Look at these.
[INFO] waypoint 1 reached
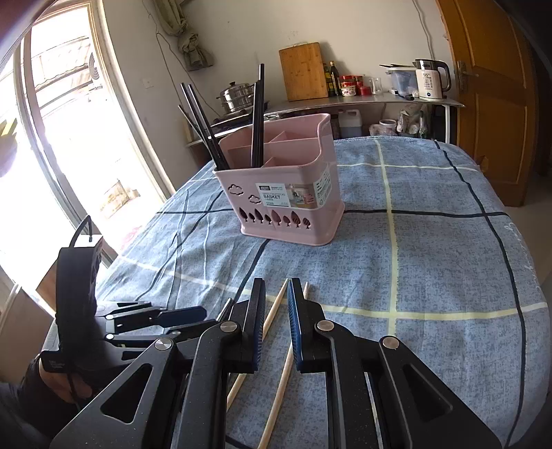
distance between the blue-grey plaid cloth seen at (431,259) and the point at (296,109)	1135 millimetres
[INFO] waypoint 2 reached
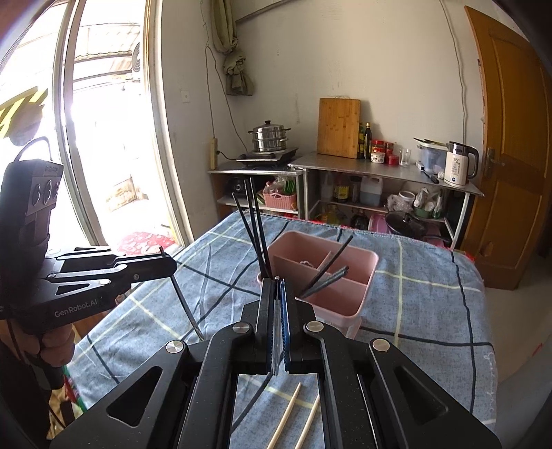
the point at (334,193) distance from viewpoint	1513 millimetres
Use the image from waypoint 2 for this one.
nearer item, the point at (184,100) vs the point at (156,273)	The point at (156,273)
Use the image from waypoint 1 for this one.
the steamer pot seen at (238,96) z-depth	1214 millimetres
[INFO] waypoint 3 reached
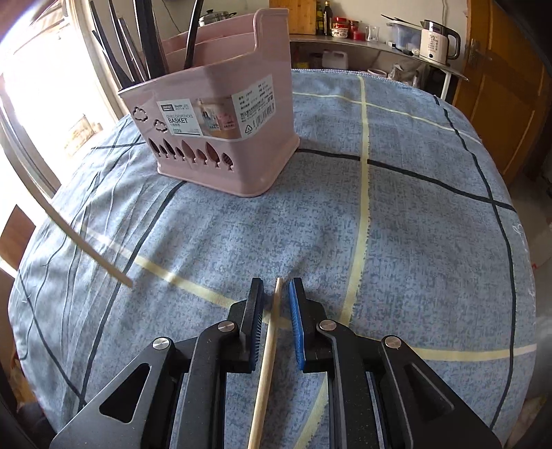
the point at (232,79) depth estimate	95 millimetres
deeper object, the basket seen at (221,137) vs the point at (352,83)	The point at (352,83)
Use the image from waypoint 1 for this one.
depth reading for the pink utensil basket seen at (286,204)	247 millimetres
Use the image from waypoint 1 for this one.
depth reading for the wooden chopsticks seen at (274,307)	212 millimetres
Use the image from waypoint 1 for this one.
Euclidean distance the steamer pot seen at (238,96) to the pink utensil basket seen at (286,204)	1332 millimetres
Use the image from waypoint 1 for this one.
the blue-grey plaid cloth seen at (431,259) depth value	187 millimetres
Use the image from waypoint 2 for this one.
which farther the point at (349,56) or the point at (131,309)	The point at (349,56)
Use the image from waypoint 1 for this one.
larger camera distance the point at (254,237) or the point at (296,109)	The point at (296,109)
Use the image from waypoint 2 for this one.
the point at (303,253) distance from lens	335 millimetres
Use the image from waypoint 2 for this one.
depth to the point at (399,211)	1247 millimetres
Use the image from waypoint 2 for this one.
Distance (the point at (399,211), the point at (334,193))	495 millimetres
